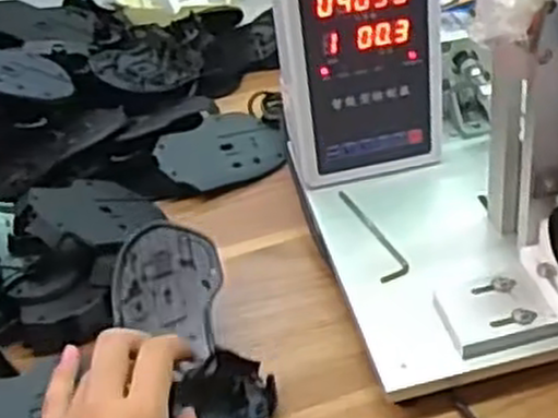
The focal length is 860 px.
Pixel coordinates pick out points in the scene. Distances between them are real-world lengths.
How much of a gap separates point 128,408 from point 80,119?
1.123ft

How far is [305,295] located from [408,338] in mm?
127

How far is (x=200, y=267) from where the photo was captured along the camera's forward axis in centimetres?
56.8

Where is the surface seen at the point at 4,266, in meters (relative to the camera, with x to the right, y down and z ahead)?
(-0.185, 0.039, 0.600)

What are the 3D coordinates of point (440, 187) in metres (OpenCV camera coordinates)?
(0.121, -0.016, 0.636)

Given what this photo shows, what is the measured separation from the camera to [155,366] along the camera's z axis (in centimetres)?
46.6

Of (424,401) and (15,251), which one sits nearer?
(424,401)

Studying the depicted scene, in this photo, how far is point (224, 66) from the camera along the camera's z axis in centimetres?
85.1

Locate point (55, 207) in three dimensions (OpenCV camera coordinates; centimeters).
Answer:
(-15.2, -0.1, 60.2)

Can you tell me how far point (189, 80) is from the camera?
0.813 m

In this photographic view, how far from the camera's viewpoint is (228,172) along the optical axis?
0.714 m

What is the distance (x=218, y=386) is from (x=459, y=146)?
27.0 cm

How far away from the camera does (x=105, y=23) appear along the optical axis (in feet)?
2.975

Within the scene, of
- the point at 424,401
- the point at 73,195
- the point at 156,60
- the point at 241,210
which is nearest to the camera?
the point at 424,401

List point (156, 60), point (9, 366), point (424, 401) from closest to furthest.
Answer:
1. point (424, 401)
2. point (9, 366)
3. point (156, 60)

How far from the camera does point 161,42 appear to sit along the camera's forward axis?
840 mm

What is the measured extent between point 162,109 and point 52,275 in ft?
0.729

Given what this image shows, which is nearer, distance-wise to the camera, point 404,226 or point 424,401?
point 424,401

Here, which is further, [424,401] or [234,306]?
[234,306]

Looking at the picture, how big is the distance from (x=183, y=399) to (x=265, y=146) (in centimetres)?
25.8

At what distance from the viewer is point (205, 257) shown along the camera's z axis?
0.569 meters

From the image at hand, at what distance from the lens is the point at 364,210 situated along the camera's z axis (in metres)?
0.626

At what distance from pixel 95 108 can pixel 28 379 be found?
0.283m
